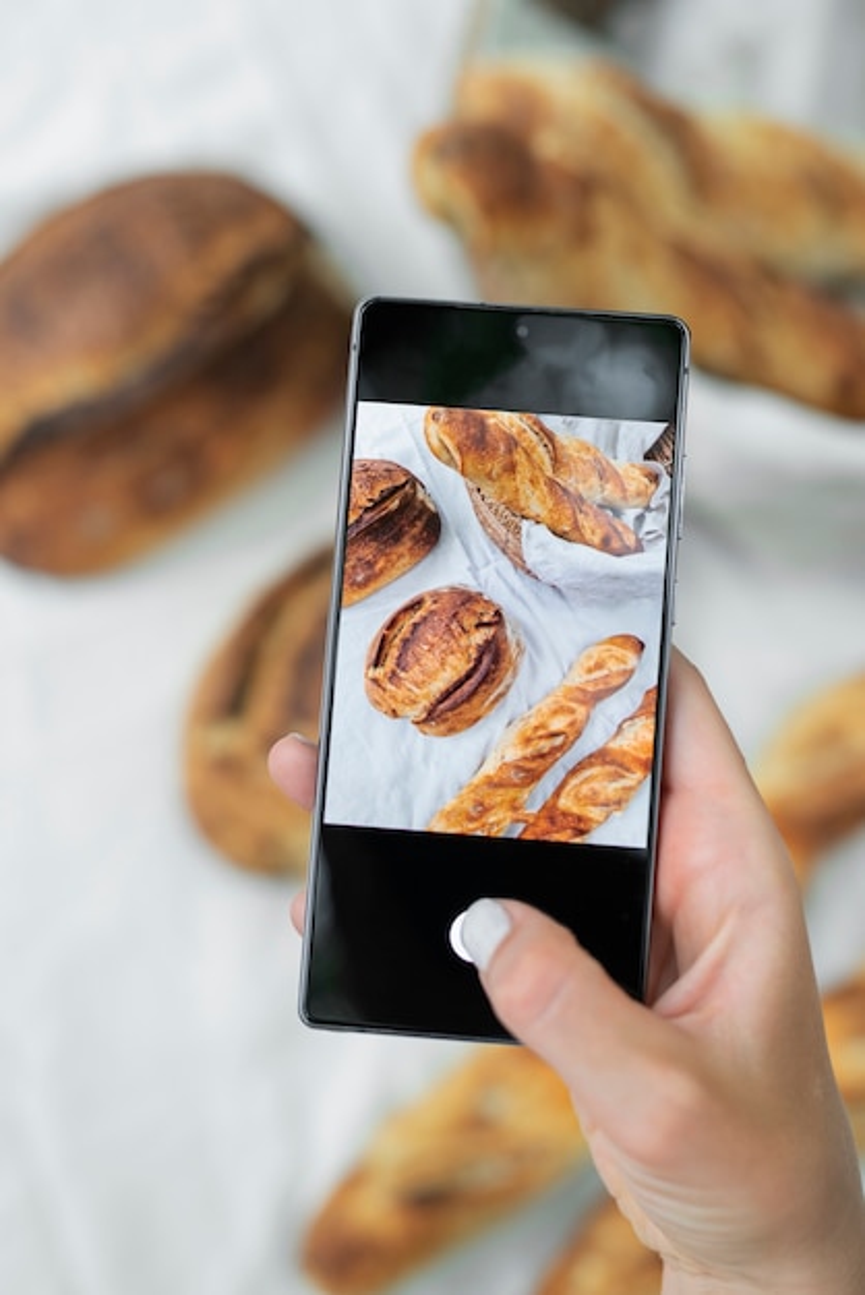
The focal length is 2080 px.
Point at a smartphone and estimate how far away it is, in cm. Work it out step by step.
Pixel: (493, 652)
Endpoints: (437, 1031), (543, 311)
Size in the image = sqrt((543 - 437)^2 + (1031 - 311)^2) = 728 px
Physical size: about 16.2 cm
Distance = focal length * physical size / size in the image = 2080 * 16.2 / 728 = 46.3 cm
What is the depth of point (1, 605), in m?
0.651
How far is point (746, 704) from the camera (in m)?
0.641
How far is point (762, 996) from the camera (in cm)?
42.5
